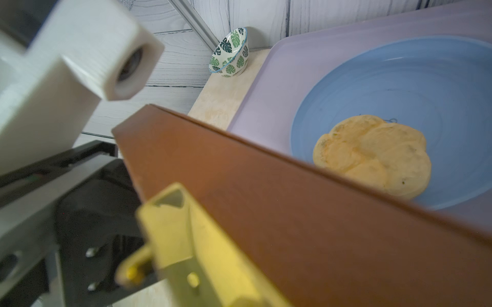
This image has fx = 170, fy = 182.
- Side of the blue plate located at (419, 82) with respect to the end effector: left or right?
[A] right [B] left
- A
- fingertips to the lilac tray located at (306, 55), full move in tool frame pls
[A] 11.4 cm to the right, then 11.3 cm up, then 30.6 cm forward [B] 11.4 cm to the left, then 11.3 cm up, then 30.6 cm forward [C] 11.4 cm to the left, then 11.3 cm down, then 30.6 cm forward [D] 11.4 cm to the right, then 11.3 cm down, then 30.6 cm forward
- A
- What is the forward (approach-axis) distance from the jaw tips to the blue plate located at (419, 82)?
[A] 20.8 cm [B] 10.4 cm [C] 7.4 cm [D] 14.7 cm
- D
